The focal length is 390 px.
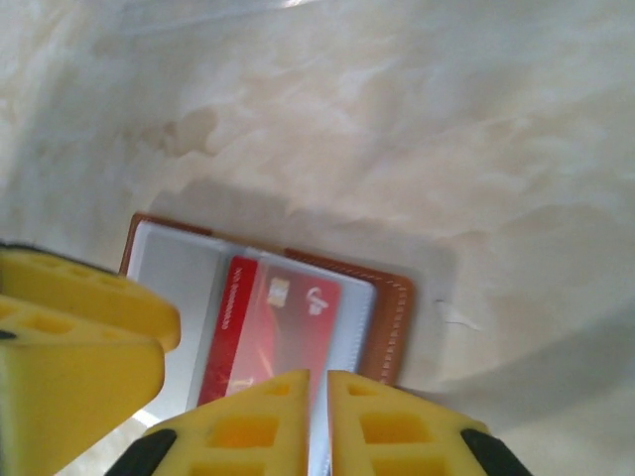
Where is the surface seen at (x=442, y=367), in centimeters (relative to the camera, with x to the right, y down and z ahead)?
(4.4, 4.4, 13.8)

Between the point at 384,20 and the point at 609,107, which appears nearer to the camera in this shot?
the point at 609,107

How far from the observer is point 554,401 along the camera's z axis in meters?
0.12

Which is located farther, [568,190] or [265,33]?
[265,33]

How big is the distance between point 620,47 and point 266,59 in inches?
5.59

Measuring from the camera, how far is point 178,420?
67mm

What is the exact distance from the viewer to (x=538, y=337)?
0.12m

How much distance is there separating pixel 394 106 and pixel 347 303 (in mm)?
81

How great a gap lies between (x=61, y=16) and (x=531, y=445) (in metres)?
0.39

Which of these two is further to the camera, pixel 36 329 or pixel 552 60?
pixel 552 60

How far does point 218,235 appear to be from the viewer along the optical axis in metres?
0.19

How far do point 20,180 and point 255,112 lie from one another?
0.22 meters

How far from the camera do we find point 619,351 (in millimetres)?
115

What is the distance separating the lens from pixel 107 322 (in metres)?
0.13

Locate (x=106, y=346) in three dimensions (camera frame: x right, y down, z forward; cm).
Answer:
(-5.1, 2.5, 9.4)

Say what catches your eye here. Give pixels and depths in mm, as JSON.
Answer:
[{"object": "red credit card", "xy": [278, 327], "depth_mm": 158}]

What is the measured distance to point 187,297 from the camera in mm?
183

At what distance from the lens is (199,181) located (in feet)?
0.66
